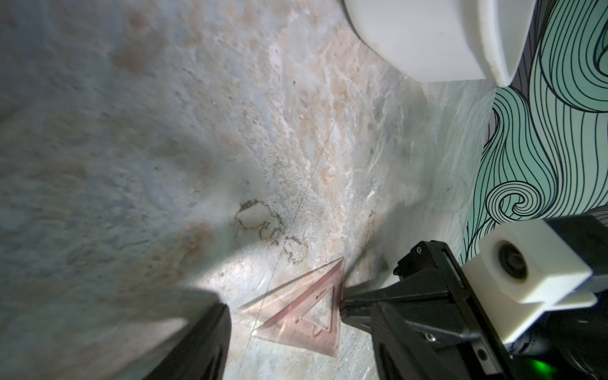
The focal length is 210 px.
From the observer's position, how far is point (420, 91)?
0.207 meters

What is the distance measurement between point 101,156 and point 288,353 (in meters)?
0.142

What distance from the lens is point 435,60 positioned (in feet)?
0.406

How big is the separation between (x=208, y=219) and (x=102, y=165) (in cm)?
3.7

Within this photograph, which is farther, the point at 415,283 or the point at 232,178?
the point at 415,283

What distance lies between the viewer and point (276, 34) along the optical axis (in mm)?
93

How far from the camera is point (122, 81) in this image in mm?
62

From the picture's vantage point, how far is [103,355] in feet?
0.231

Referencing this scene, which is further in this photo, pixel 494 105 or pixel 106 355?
pixel 494 105

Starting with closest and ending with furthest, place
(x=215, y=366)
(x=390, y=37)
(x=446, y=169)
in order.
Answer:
(x=215, y=366) → (x=390, y=37) → (x=446, y=169)

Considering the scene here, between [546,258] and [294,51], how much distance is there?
0.539ft

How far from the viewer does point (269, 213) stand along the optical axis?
0.353 ft

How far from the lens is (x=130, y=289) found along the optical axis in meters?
0.073

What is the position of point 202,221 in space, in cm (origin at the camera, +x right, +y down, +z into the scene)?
(-3.9, 1.0, 8.5)

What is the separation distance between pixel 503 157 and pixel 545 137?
7.8cm

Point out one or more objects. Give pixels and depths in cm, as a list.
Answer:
- white storage box (427,43): 10.7 cm
- set square (306,315): 14.4 cm

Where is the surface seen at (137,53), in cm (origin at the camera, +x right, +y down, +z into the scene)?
(-4.8, -3.9, 6.3)

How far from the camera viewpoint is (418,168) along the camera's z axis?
24.0 cm
